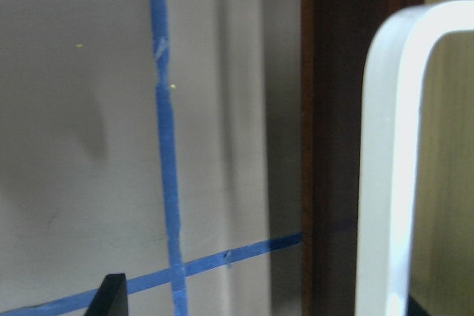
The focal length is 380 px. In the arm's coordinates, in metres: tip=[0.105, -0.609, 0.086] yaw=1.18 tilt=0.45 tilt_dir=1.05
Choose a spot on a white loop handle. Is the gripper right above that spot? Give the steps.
White loop handle: at (388, 191)
Spot straight below the gripper: (168, 212)
Error right in the image ≈ 0.045 m
Error up in the image ≈ 0.039 m
Image right, in the arm's axes = (cos(yaw), sin(yaw)) = (cos(1.18), sin(1.18)) = (0.381, 0.925)
Image up, in the arm's axes = (-sin(yaw), cos(yaw)) = (-0.925, 0.381)
Move = error right × image right + error up × image up = 0.045 × (0.381, 0.925) + 0.039 × (-0.925, 0.381) = (-0.019, 0.056) m
New position = tip + move = (0.105, -0.609) + (-0.019, 0.056) = (0.086, -0.553) m
Length of the move = √((-0.019)² + 0.056²) = 0.059 m
Lined up (within 0.02 m)? 0.059 ≥ 0.02, so no
